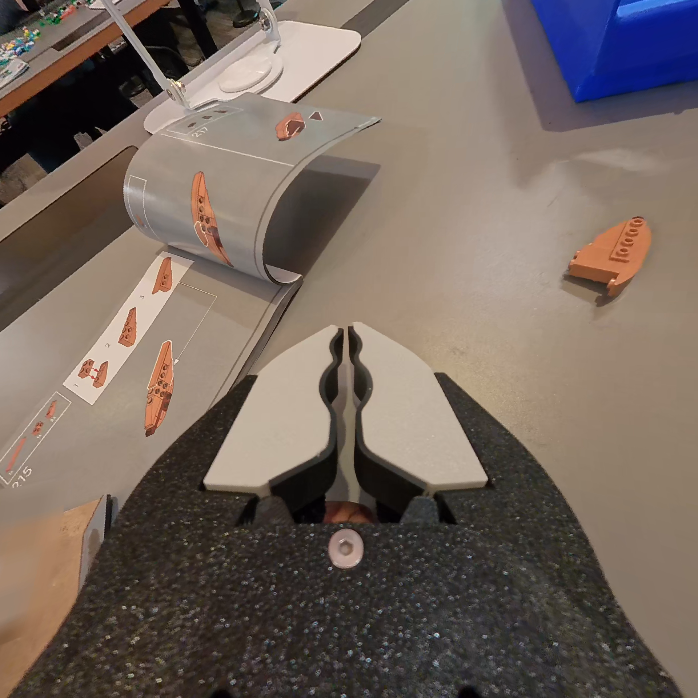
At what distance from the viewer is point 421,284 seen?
17.9 cm

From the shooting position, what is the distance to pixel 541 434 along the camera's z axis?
13.4 cm

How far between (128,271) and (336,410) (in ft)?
0.713

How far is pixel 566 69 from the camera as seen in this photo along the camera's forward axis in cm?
21.7

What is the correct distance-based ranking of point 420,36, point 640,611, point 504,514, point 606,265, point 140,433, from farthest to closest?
point 420,36, point 140,433, point 606,265, point 640,611, point 504,514

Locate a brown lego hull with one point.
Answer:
(616,257)

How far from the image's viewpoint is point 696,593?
0.104m

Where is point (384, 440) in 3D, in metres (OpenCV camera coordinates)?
(0.009, 0.023, 0.073)

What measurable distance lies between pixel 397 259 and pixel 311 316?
68 millimetres

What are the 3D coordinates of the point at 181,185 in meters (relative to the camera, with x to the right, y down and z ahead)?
(-0.101, -0.099, 0.176)

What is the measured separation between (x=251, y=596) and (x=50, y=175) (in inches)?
19.79

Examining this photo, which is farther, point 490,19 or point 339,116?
point 490,19

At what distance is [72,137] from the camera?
4.900 ft

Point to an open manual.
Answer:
(196,241)

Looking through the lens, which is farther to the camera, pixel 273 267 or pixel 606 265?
pixel 273 267

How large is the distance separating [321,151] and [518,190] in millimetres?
130

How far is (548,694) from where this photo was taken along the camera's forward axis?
36 mm

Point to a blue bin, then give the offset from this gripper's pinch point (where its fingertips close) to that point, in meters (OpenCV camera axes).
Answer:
(619, 49), offset (0.160, -0.167, 0.028)

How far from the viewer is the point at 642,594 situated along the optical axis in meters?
0.107

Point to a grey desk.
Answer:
[453, 211]

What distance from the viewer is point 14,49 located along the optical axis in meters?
1.088
